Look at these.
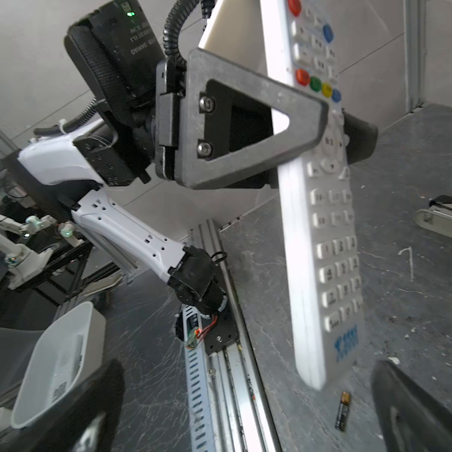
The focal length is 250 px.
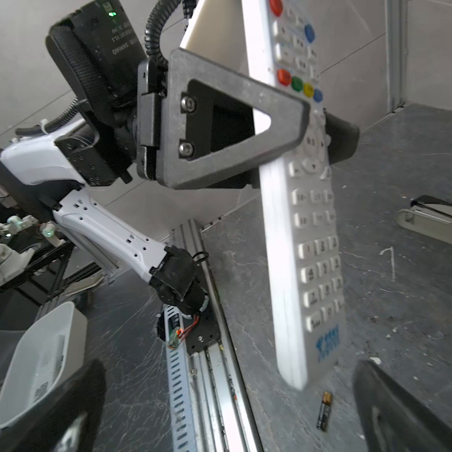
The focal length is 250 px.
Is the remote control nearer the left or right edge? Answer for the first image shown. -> Right
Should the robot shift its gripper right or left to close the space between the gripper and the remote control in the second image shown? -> Right
